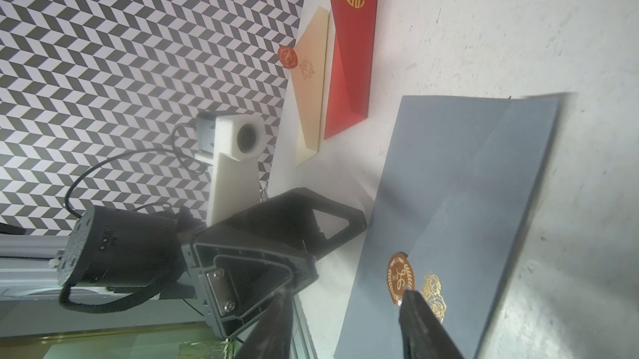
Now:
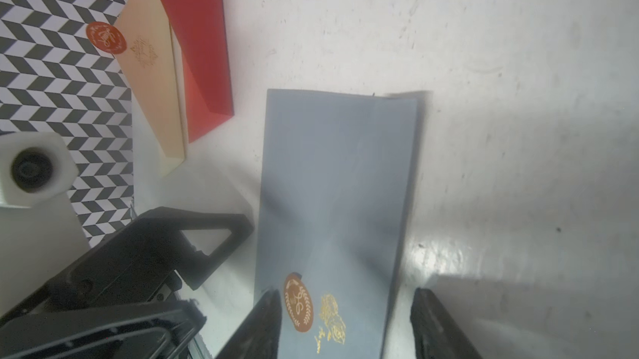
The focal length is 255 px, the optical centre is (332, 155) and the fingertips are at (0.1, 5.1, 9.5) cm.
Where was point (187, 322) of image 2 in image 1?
[305, 271]
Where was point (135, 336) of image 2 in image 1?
[273, 265]
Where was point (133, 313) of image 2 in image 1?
[276, 248]
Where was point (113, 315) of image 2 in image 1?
[265, 244]
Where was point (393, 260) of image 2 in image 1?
[507, 251]
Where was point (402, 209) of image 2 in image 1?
[526, 203]
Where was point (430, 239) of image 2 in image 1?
[555, 233]
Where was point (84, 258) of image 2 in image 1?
[255, 207]
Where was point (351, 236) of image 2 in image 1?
[464, 226]
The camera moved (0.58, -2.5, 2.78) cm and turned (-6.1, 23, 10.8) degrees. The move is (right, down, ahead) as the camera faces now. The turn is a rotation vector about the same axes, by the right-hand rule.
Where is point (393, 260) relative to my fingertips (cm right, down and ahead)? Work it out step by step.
Match in image 1: (507, 251)
Lens distortion: small
Corrected for the turn = (507, 251) rotated by (6.1, -23, -10.8) degrees = (391, 189)
Parallax in y = 189 - 260 = -71 px
Pixels from centre = 189 - 155 = 34 px
Depth = (focal length * move down - pixels from centre * move ahead) / parallax = (255 * (-2.5) - 34 * 2.78) / (-71) = (-637.5 - 94.52) / (-71) = -732.02 / (-71) = 10.3 cm
Right of the camera ~ 2.4 cm
Down from the camera ~ 3.9 cm
From the fingertips = (right, down, depth) - fingertips = (2.4, 3.9, 10.3) - (0.1, 5.1, 9.5) = (2.3, -1.2, 0.8) cm
Between the fingers? maybe
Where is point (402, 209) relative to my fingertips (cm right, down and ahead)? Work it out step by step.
Match in image 1: (526, 203)
Lens distortion: small
Corrected for the turn = (526, 203) rotated by (6.1, -23, -10.8) degrees = (398, 147)
Parallax in y = 147 - 209 = -62 px
Pixels from centre = 147 - 155 = -8 px
Depth = (focal length * move down - pixels from centre * move ahead) / parallax = (255 * (-2.5) - (-8) * 2.78) / (-62) = (-637.5 - (-22.24)) / (-62) = -615.26 / (-62) = 9.9 cm
Right of the camera = (x - centre x) * depth / focal length = (402 - 332) * 9.9 / 255 = 2.7 cm
Down from the camera = (y - centre y) * depth / focal length = (209 - 155) * 9.9 / 255 = 2.1 cm
From the fingertips = (right, down, depth) - fingertips = (2.7, 2.1, 9.9) - (0.1, 5.1, 9.5) = (2.6, -3.0, 0.4) cm
Between the fingers? no
